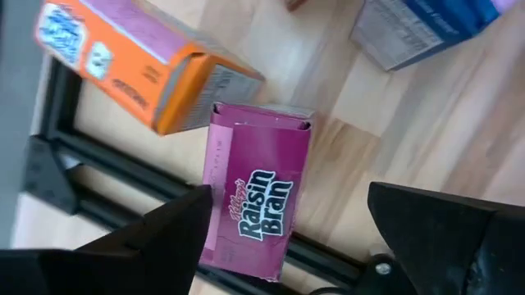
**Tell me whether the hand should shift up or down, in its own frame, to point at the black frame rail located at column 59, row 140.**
Move the gripper down.

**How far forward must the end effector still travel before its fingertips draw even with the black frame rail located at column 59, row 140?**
About 13.8 centimeters, forward only.

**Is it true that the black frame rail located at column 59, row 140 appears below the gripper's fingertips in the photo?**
No.

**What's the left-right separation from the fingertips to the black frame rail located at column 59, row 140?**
Roughly 20.4 centimeters left.

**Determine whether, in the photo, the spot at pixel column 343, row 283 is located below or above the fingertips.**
The spot at pixel column 343, row 283 appears below the fingertips in the photo.

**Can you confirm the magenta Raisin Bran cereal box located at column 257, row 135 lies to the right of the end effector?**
No.

